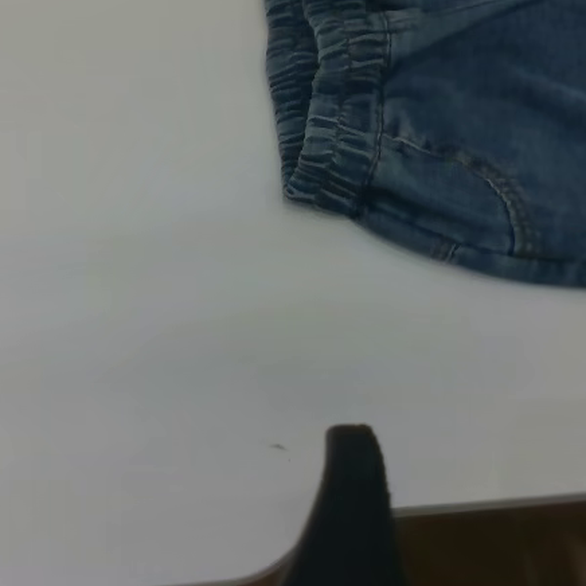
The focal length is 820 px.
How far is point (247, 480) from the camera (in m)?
0.383
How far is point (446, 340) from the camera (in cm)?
41.1
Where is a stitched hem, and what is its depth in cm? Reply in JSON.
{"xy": [328, 45], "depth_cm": 46.8}
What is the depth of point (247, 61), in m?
0.485
